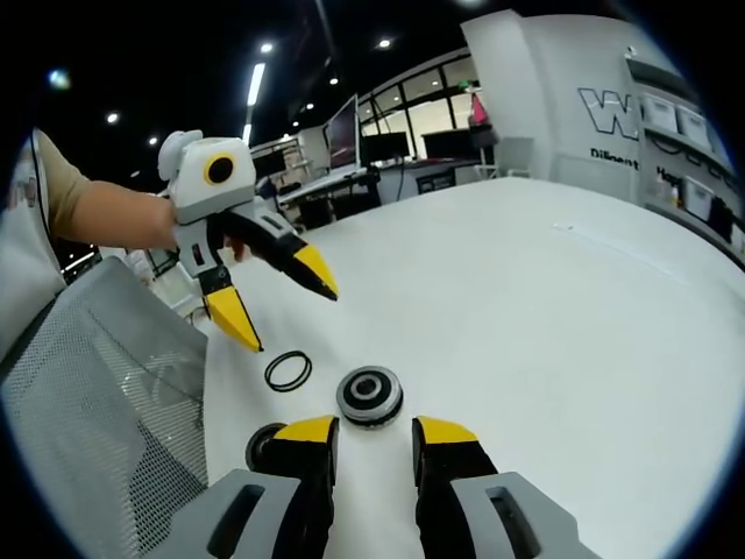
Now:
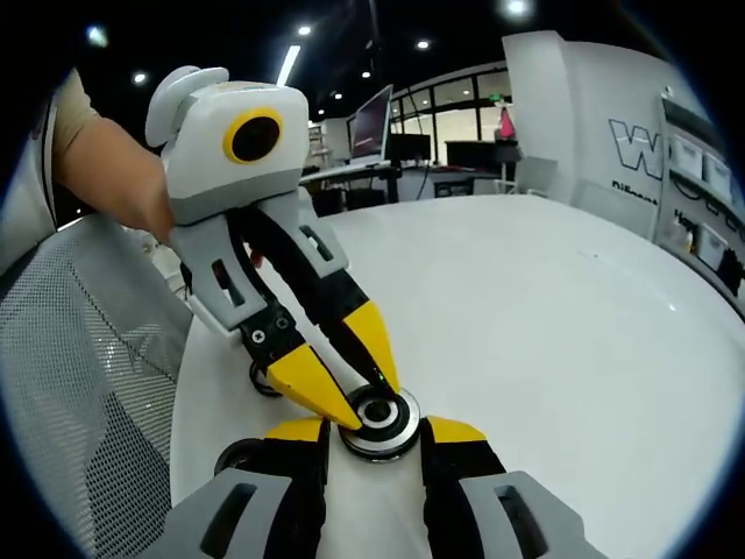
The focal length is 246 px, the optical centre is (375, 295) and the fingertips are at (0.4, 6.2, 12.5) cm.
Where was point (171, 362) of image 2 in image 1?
[193, 384]
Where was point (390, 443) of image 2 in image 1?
[376, 410]
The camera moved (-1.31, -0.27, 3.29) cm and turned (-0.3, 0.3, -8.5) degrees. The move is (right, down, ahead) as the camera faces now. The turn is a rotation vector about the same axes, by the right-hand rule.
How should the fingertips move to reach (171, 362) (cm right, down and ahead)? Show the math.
Same point in image 1: (193, 384)
Lens distortion: too large to triangulate
Depth ≈ 21.4 cm
Right of the camera ≈ -24.7 cm
Down from the camera ≈ 8.2 cm
From the fingertips = (right, down, depth) - fingertips = (-24.7, 8.2, 21.4) - (0.4, 6.2, 12.5) = (-25.1, 2.0, 8.9) cm
Between the fingers? no
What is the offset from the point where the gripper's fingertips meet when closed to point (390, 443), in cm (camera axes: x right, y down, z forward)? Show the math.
Same point in image 1: (376, 410)
Lens distortion: too large to triangulate
Depth ≈ 9.8 cm
Right of the camera ≈ 0.7 cm
Down from the camera ≈ 6.8 cm
From the fingertips = (right, down, depth) - fingertips = (0.7, 6.8, 9.8) - (0.4, 6.2, 12.5) = (0.3, 0.6, -2.7) cm
Between the fingers? maybe
